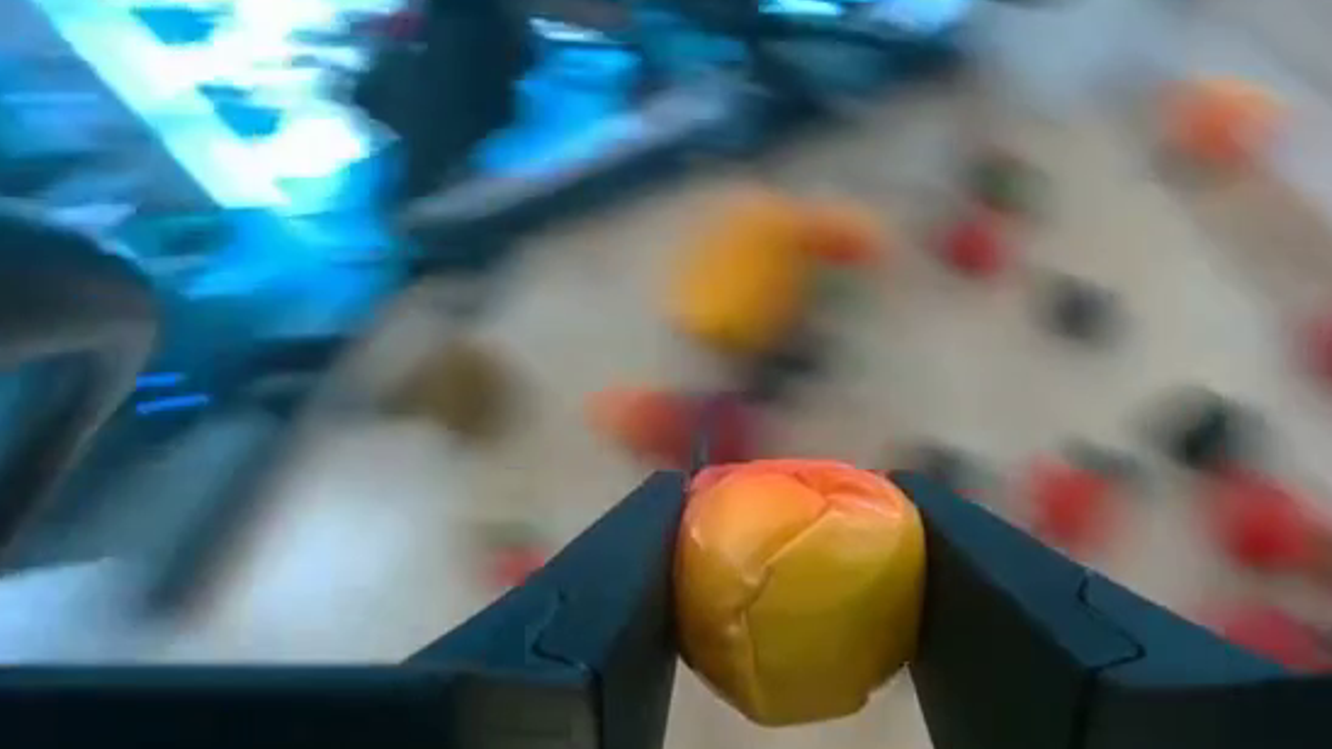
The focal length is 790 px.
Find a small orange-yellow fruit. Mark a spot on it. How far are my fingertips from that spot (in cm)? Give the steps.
Where the fingertips would meet: at (797, 508), depth ~ 11.0 cm
Small orange-yellow fruit: at (798, 587), depth ~ 7.9 cm
Ahead = object depth - fingertip depth = 7.9 - 11.0 = -3.1 cm
Right of the fingertips ~ -0.3 cm
Down from the fingertips ~ 0.3 cm
Distance = sqrt(ahead**2 + right**2 + down**2) = sqrt((-3.1)**2 + (-0.3)**2 + 0.3**2) = 3.1 cm
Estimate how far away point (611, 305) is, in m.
0.50
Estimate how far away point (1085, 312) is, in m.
0.31
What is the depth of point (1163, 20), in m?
0.46
